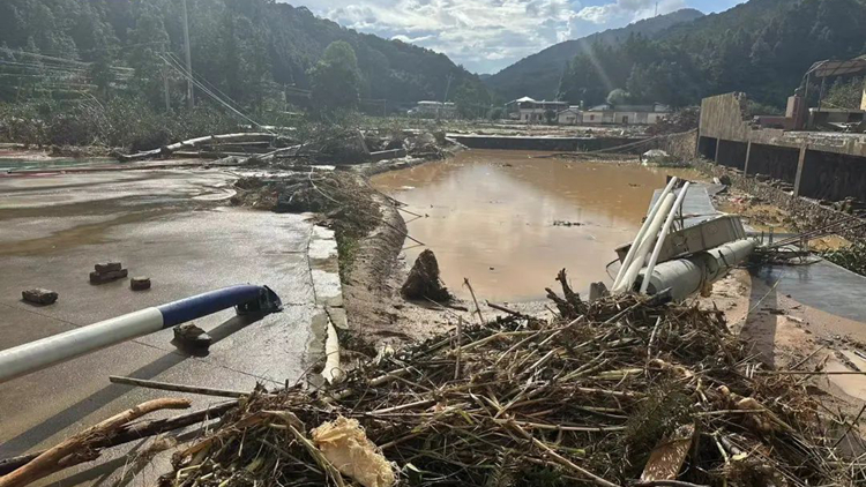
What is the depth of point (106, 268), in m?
6.26
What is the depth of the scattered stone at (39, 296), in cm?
543.4
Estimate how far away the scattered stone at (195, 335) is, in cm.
466.8
